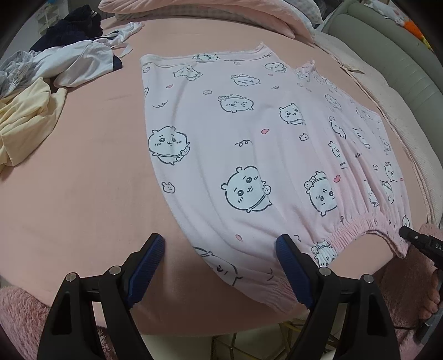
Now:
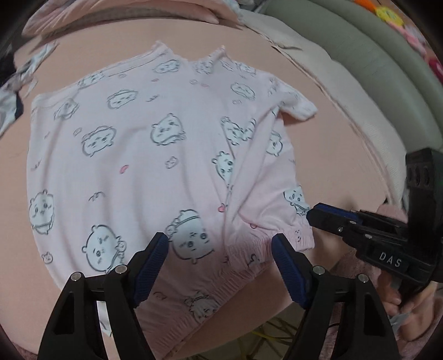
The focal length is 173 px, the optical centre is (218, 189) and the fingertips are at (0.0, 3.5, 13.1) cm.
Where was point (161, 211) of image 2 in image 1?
[300, 168]
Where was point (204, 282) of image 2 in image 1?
[328, 233]
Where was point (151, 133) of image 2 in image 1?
[280, 113]
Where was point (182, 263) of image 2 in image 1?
[315, 213]
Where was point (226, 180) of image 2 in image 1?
[339, 161]
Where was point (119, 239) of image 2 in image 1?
[264, 183]
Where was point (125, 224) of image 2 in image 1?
[273, 172]
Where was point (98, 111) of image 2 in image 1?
[225, 83]
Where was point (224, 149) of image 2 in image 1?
[333, 140]
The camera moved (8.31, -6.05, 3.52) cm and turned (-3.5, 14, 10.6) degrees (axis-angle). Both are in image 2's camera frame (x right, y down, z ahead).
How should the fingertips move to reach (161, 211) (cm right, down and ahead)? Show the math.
In image 1: (300, 168)
Lens distortion: too large to triangulate
Depth ≈ 13.6 cm
Right of the camera ≈ -4.7 cm
Down from the camera ≈ 1.8 cm
Offset = (right, down, depth) - fingertips = (-4.7, 1.8, 13.6) - (0.0, 3.5, 13.1) = (-4.7, -1.7, 0.5) cm
Between the fingers? maybe
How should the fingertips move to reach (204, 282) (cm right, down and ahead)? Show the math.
In image 1: (328, 233)
Lens distortion: significant, but it mostly cancels in the depth
With the camera's turn undone = (328, 233) rotated by (3.5, -14, -10.6) degrees = (279, 203)
Parallax in y = 203 - 282 = -79 px
Pixels from centre = 203 - 189 = 14 px
Depth = (focal length × move down - pixels from centre × move ahead) / parallax = (173 × (-6.05) - 14 × 3.52) / (-79) = (-1046.65 - 49.28) / (-79) = -1095.93 / (-79) = 13.9 cm
Right of the camera ≈ -1.3 cm
Down from the camera ≈ 8.3 cm
Offset = (right, down, depth) - fingertips = (-1.3, 8.3, 13.9) - (0.0, 3.5, 13.1) = (-1.3, 4.8, 0.8) cm
Between the fingers? no
